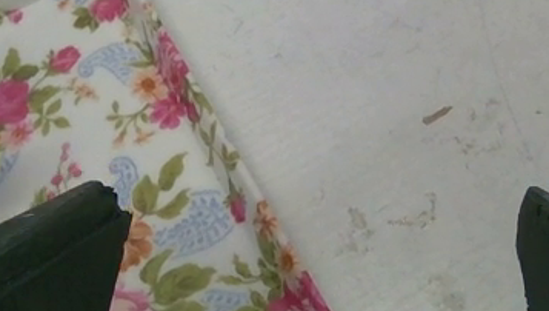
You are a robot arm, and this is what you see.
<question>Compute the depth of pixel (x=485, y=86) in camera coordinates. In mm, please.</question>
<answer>About 250 mm</answer>
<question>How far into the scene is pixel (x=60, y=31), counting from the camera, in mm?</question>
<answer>About 296 mm</answer>
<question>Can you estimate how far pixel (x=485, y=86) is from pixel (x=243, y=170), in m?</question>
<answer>About 0.098 m</answer>
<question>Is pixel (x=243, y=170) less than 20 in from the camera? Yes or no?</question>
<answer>Yes</answer>
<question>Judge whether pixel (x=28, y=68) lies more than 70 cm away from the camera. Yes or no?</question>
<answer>No</answer>
